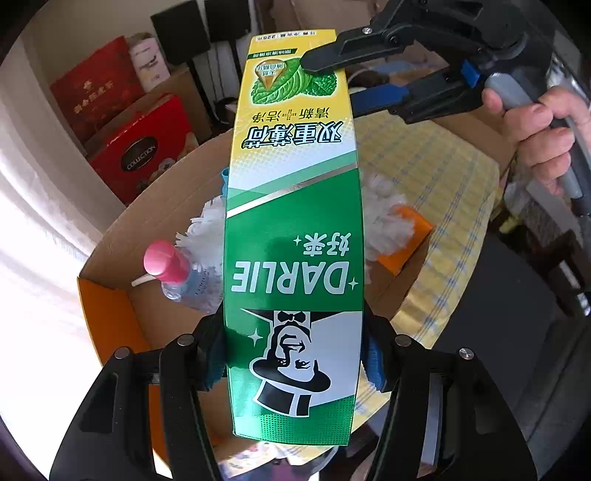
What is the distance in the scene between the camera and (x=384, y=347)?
0.232ft

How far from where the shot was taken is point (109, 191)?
0.380 metres

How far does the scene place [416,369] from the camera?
5.6 cm

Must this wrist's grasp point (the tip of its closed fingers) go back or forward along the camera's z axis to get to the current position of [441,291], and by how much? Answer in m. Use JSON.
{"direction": "forward", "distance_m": 0.095}

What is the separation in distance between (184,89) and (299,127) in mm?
681

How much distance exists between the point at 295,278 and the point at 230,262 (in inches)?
1.08

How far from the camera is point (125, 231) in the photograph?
0.237 metres

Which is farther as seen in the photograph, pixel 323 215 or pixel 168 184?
pixel 168 184

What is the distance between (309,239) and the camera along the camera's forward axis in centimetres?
8.7

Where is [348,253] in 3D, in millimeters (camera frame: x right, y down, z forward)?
(21, 6, 85)

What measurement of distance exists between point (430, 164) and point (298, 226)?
0.356 metres

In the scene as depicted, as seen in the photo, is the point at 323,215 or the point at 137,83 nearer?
the point at 323,215

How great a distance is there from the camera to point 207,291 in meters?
0.197

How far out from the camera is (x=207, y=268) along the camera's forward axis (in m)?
0.191

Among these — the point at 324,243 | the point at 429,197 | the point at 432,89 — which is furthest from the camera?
the point at 429,197

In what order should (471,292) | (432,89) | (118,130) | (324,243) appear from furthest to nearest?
(118,130)
(471,292)
(432,89)
(324,243)

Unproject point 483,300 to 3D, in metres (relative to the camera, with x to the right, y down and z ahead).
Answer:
(0.254, 0.082, 0.220)

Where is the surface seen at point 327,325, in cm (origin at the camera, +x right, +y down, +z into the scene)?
(1.3, 3.3, 8.2)

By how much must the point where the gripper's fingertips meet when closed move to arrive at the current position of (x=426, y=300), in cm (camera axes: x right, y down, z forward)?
(15.3, 3.7, 9.3)

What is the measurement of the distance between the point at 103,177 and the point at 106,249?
1.156ft

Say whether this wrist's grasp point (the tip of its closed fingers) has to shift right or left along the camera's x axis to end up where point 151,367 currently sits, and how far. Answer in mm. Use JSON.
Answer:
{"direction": "left", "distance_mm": 50}

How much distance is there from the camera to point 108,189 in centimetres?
37.7

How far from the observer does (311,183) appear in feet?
0.296

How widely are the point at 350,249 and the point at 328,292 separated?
18 mm

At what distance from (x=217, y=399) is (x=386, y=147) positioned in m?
0.444

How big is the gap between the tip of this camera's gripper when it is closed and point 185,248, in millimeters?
108

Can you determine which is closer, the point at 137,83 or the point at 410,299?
the point at 410,299
